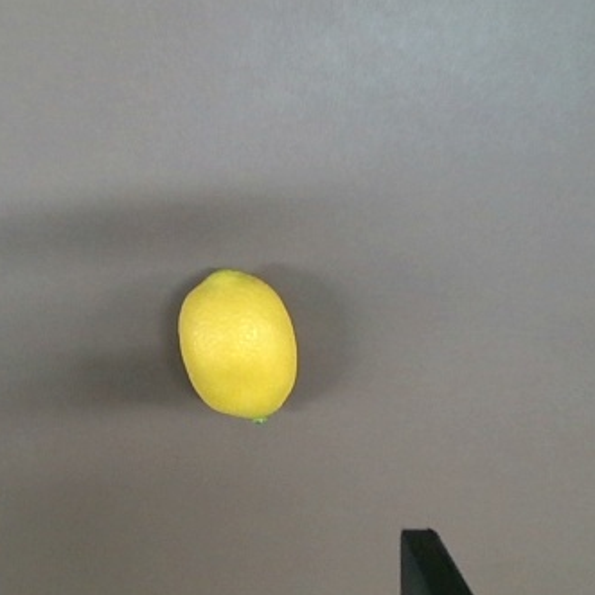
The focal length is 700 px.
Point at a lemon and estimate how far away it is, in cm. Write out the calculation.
Location: (236, 333)
Edges: (237, 270), (237, 416)
Size in pixels = 416 - 270 = 146 px
Real size: about 8.2 cm
Depth = focal length * real size / size in pixels = 700 * 8.2 / 146 = 39.3 cm
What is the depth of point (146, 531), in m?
0.46
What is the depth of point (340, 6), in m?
0.38
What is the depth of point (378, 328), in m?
0.42
